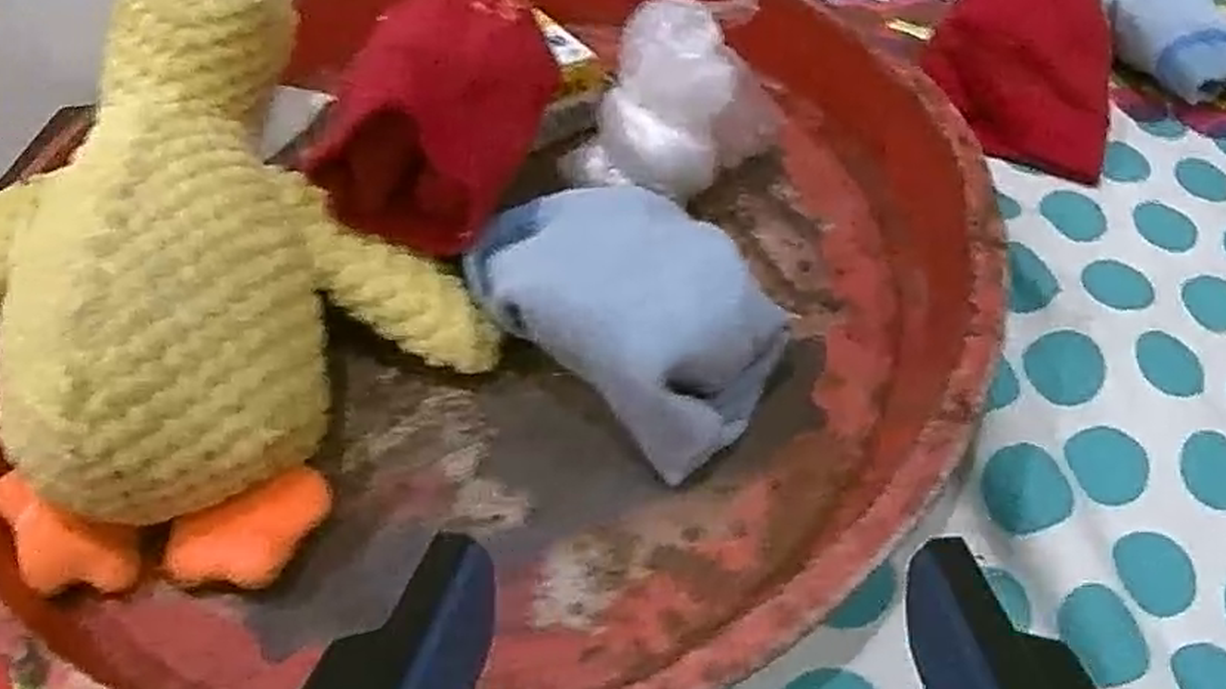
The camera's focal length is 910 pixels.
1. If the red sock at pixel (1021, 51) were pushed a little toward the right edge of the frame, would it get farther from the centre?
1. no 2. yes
2. yes
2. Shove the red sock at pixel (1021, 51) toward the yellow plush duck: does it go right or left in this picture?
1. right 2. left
2. left
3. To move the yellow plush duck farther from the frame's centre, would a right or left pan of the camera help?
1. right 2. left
1. right
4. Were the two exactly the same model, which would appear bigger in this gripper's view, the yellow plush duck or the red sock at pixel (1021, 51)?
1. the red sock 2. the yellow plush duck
2. the yellow plush duck
